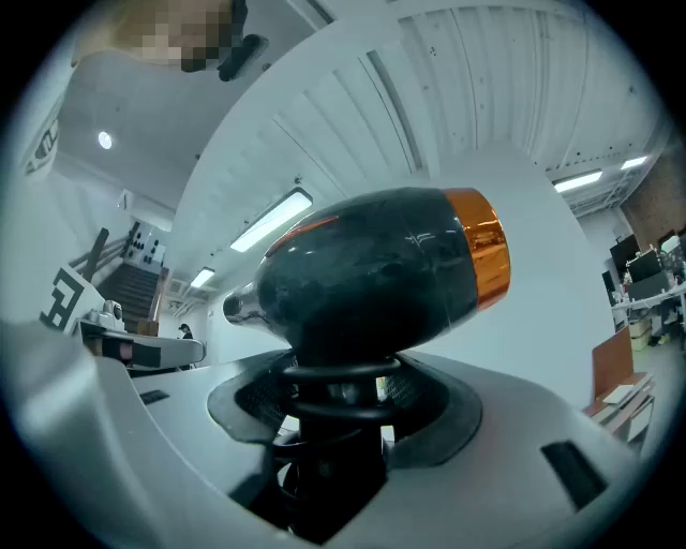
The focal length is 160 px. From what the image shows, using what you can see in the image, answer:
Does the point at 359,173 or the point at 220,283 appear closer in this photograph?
the point at 359,173

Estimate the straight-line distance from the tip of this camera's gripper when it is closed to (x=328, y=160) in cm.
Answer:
156.2

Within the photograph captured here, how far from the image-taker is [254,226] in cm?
142.6

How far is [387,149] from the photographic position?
1.203 m

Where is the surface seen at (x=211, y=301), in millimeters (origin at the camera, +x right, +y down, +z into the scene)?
(-3294, 767, 3411)

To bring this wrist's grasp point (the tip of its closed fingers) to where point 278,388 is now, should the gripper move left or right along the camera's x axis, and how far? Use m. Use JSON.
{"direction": "left", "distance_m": 0.029}

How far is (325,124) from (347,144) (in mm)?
248

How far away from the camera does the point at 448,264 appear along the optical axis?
65mm

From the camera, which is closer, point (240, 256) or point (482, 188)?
point (482, 188)

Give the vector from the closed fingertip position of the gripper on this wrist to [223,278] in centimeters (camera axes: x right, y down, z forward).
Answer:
(-272.8, 10.3, 314.3)

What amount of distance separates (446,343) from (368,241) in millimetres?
1157

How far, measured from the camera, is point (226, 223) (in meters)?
1.779

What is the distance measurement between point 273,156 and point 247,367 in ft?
5.191

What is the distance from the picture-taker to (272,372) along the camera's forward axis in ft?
0.236

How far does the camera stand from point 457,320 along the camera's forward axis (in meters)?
0.075

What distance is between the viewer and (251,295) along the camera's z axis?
0.316 feet

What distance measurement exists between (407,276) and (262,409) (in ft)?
0.313

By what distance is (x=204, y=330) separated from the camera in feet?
10.818

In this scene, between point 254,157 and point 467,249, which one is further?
point 254,157

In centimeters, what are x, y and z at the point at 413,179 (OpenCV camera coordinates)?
(68.6, -88.9, 137.0)

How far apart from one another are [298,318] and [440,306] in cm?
7.1

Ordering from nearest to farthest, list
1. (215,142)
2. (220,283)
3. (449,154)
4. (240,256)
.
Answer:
(215,142)
(449,154)
(240,256)
(220,283)

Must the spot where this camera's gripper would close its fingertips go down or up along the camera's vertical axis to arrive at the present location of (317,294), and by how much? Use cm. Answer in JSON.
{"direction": "up", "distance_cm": 4.2}

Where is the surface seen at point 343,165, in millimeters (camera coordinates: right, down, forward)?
(12, -971, 1332)

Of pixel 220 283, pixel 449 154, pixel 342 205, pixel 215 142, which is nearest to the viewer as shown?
pixel 342 205

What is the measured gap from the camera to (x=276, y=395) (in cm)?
7.3

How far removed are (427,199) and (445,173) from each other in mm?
1687
